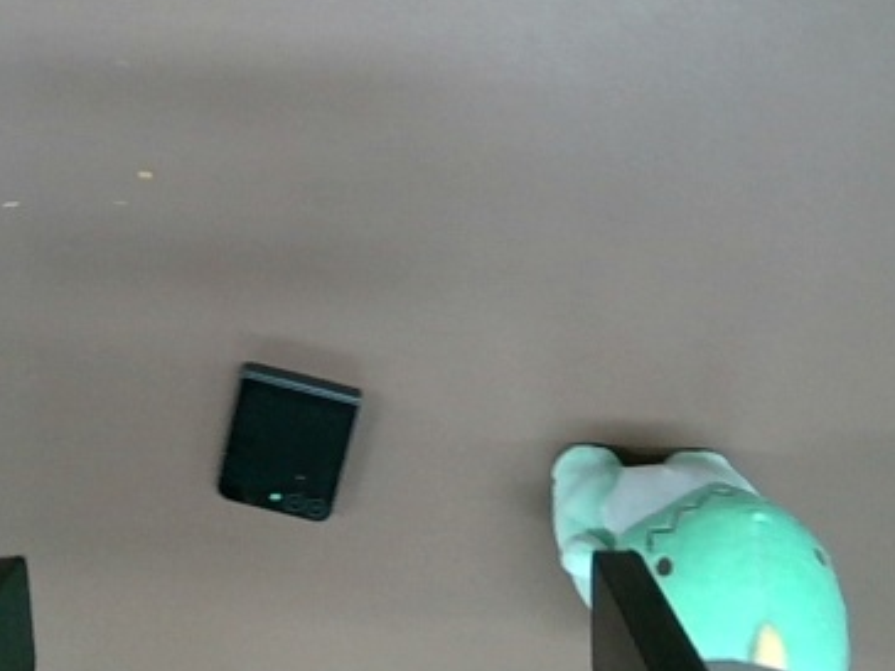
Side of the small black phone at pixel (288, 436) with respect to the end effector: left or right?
left
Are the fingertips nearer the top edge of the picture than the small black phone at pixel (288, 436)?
no
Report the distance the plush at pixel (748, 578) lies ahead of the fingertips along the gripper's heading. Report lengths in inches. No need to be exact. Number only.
9
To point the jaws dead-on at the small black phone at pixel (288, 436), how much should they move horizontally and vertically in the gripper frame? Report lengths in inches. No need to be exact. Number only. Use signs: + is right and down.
(-1, +4)
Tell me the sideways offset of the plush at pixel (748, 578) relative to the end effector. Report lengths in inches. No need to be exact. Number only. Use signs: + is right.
+7
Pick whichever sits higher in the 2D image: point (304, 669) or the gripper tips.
the gripper tips
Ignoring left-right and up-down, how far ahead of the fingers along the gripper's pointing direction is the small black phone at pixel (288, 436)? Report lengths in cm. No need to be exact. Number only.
39
